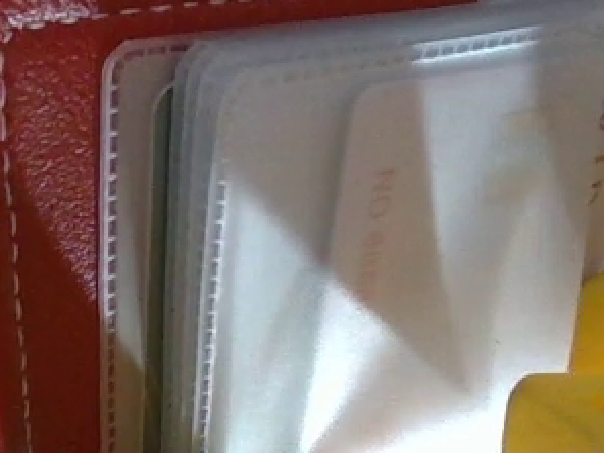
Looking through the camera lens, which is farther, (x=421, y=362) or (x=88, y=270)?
(x=421, y=362)

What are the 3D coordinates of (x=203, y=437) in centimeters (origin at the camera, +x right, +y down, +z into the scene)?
(-1.1, 2.3, 8.9)

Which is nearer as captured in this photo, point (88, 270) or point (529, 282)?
point (88, 270)

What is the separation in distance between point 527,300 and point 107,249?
0.059 m

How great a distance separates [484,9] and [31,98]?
51 mm

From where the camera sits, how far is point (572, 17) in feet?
0.317

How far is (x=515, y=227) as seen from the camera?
0.102 metres

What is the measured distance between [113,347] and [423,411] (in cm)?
4.4

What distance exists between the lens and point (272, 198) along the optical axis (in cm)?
7.9

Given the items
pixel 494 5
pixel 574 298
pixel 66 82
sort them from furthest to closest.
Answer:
pixel 574 298 → pixel 494 5 → pixel 66 82

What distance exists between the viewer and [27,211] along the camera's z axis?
0.073 metres

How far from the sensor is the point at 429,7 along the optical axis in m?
0.090

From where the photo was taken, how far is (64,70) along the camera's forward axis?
0.229 ft

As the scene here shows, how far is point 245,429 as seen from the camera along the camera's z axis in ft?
0.296

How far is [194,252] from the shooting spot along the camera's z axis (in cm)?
8.0

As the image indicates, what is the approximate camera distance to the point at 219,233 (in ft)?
0.255

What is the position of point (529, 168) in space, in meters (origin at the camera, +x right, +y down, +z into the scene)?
(0.027, -0.007, 0.099)

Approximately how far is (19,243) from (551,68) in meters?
0.063

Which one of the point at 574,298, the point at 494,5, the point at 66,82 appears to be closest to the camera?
the point at 66,82

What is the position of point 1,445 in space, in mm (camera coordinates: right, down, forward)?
(-32, 23, 82)

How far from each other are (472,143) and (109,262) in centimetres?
4.2

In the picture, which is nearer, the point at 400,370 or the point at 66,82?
the point at 66,82

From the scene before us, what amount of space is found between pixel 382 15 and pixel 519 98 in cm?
1.9
